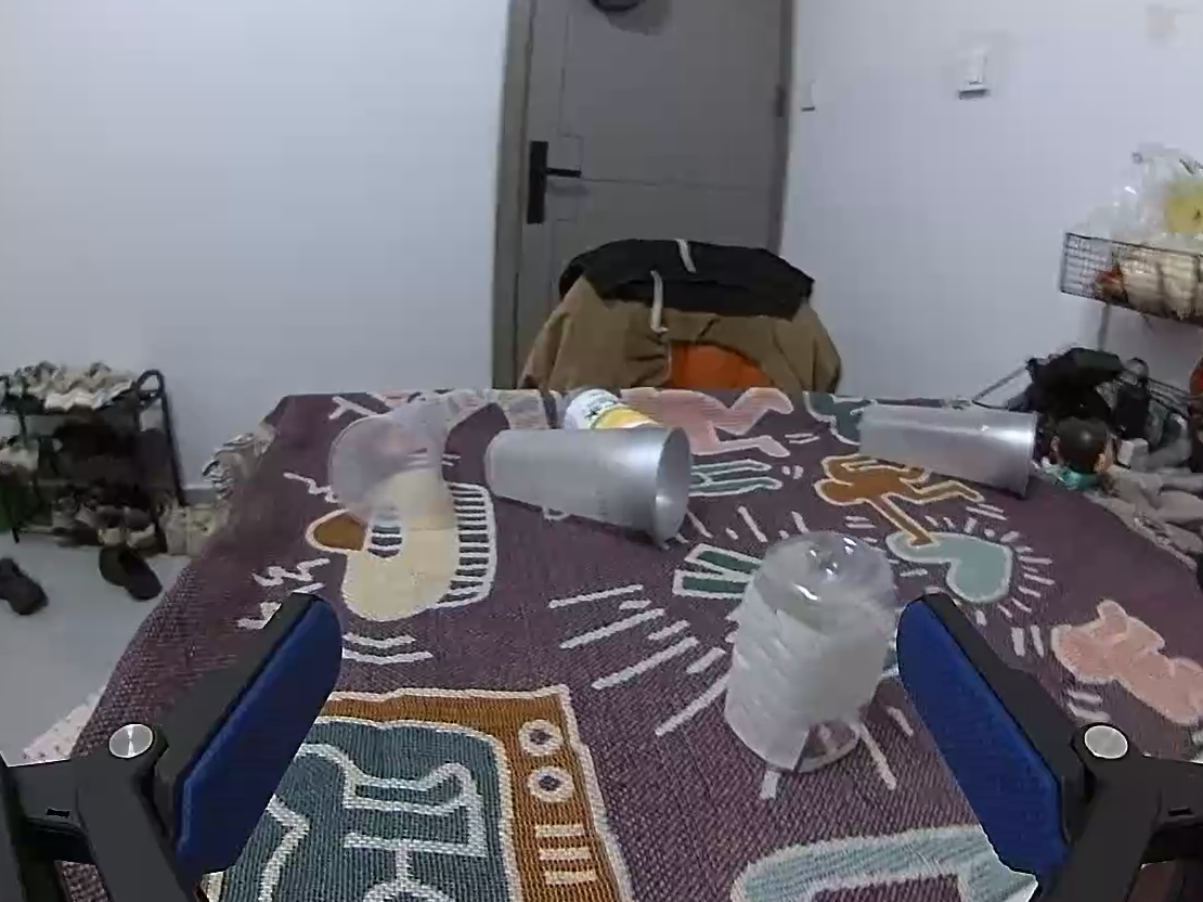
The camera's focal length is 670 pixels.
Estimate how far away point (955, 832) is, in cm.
22.5
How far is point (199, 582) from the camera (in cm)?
31.4
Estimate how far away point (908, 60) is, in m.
1.337
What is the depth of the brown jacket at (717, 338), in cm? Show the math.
Physical span ≈ 57.2 cm
Edge pixels: (539, 334), (831, 342)
Span in the image = √((831 − 539)² + (342 − 334)²) = 292 px
Depth = focal length × physical span / span in the image = 670 × 57.2 / 292 = 131.2 cm
